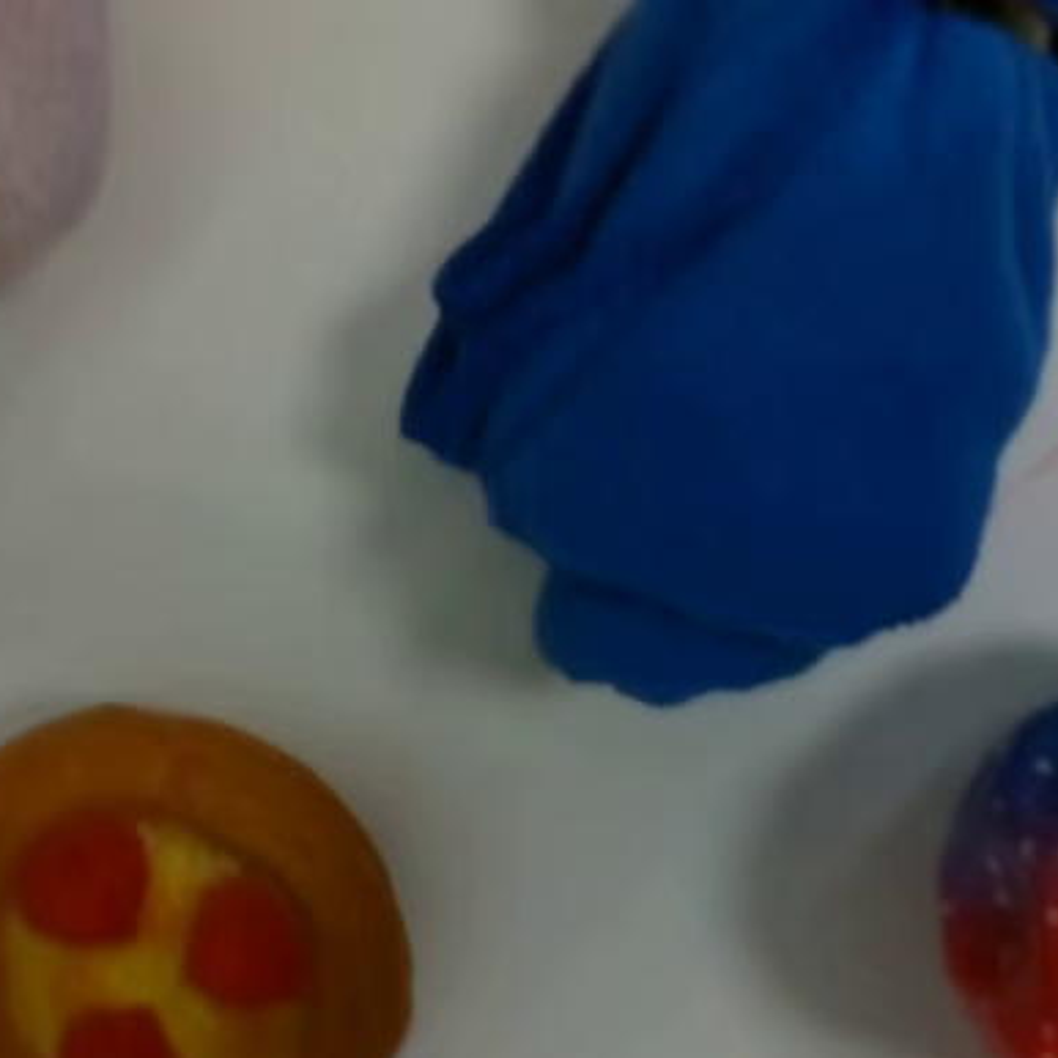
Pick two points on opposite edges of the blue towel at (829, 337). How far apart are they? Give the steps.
Actual span ≈ 7.0 cm
Edge pixels: (461, 248), (1033, 387)
Span in the image = √((1033 - 461)² + (387 - 248)²) = 589 px
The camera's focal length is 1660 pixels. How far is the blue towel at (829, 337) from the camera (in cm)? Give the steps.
Distance from the camera = focal length × actual span / span in the image = 1660 × 7.0 / 589 = 19.7 cm
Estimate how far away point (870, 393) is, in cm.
18.6
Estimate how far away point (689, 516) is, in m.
0.19
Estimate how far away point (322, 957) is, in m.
0.23
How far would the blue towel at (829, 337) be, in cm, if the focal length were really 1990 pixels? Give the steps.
Distance from the camera = focal length × actual span / span in the image = 1990 × 7.0 / 589 = 23.7 cm
